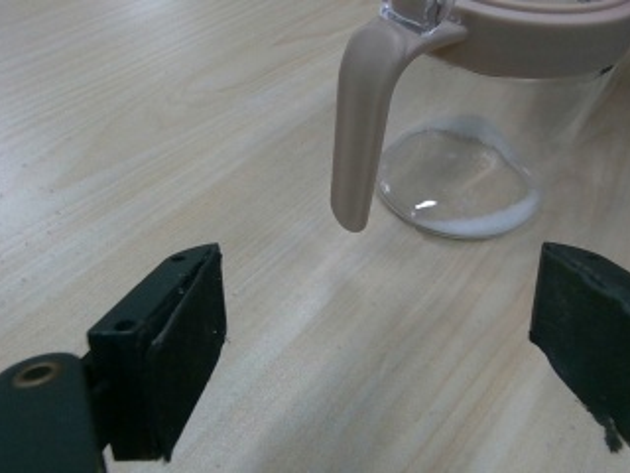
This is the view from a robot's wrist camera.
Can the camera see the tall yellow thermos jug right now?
no
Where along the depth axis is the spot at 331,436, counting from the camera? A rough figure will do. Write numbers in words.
thirteen centimetres
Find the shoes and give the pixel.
not in this picture
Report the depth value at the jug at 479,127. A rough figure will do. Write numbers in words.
twenty-two centimetres
